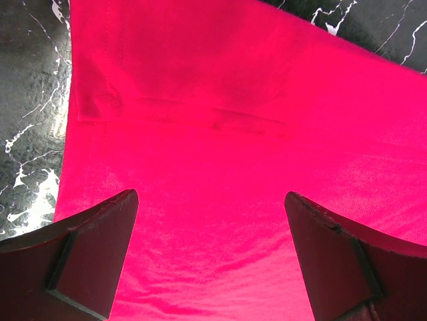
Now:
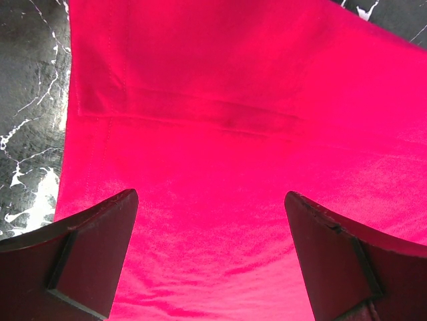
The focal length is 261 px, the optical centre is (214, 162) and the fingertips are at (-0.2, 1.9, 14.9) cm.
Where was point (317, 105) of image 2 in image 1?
[297, 110]
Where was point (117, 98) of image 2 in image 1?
[113, 104]
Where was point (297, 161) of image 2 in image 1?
[282, 161]
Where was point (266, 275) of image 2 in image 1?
[256, 272]
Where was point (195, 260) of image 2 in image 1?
[187, 257]
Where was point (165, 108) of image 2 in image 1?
[158, 113]
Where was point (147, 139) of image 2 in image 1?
[141, 141]
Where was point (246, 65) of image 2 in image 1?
[229, 74]
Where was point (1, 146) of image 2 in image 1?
[6, 150]
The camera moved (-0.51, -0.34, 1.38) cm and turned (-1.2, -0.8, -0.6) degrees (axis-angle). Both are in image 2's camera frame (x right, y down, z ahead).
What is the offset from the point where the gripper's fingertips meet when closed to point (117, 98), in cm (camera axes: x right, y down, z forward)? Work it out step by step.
Match in image 1: (113, 104)
Lens distortion: small
With the camera's turn undone = (113, 104) rotated by (1.2, 0.8, 0.6) degrees = (117, 98)
Shift in x = 117 - 117 = 0 px, too small to triangulate
Estimated depth ~ 13.3 cm
Right of the camera = (x - centre x) * depth / focal length = (117 - 214) * 13.3 / 261 = -4.9 cm
Down from the camera = (y - centre y) * depth / focal length = (98 - 162) * 13.3 / 261 = -3.3 cm
Offset = (right, down, depth) - fingertips = (-4.9, -3.3, 13.3) - (-0.2, 1.9, 14.9) = (-4.7, -5.2, -1.6) cm
Between the fingers? no
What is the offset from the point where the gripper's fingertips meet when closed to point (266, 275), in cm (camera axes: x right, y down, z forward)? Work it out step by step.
Match in image 1: (256, 272)
Lens distortion: small
With the camera's turn undone = (256, 272) rotated by (1.2, 0.8, 0.6) degrees = (258, 266)
Shift in y = 266 - 275 = -9 px, too small to triangulate
Estimated depth ~ 24.5 cm
Right of the camera = (x - centre x) * depth / focal length = (266 - 214) * 24.5 / 261 = 4.9 cm
Down from the camera = (y - centre y) * depth / focal length = (275 - 162) * 24.5 / 261 = 10.6 cm
Offset = (right, down, depth) - fingertips = (4.9, 10.6, 24.5) - (-0.2, 1.9, 14.9) = (5.1, 8.7, 9.6) cm
Between the fingers? no
